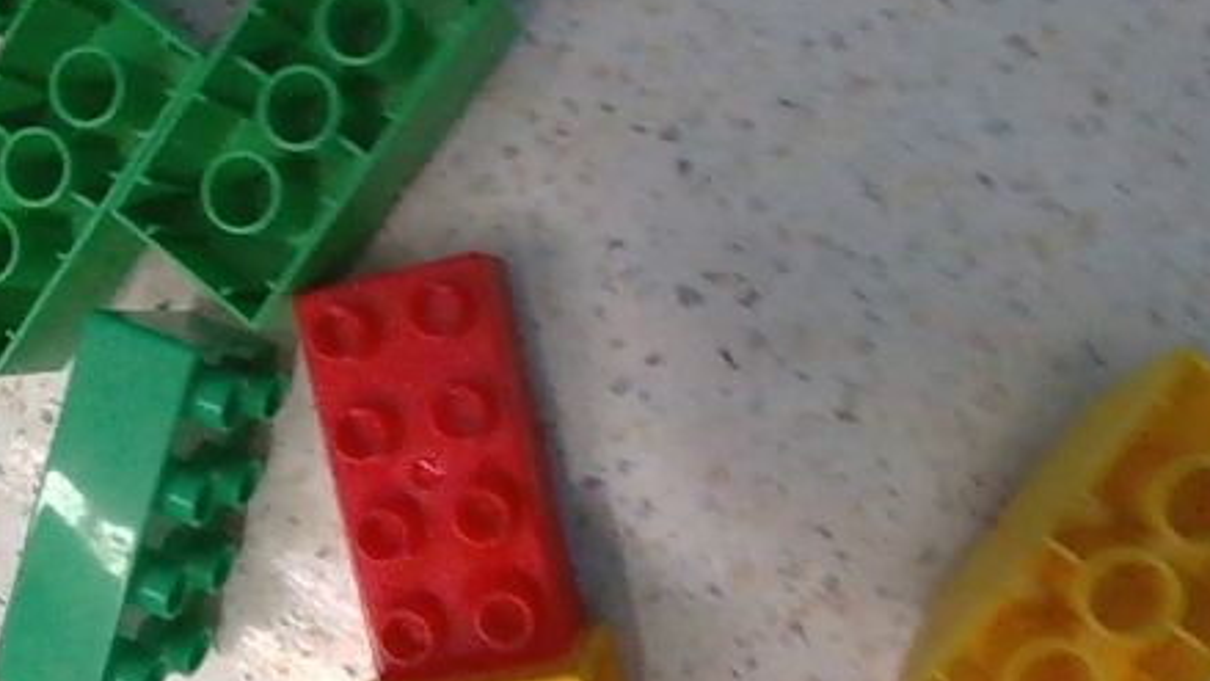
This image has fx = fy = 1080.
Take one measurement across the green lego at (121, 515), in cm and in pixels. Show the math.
Real span: about 3.5 cm
Endpoints: (40, 492), (236, 548)
Span in the image = sqrt((236 - 40)^2 + (548 - 492)^2) = 204 px
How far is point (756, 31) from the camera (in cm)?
17.3
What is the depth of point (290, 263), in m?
0.165
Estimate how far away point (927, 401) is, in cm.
17.2
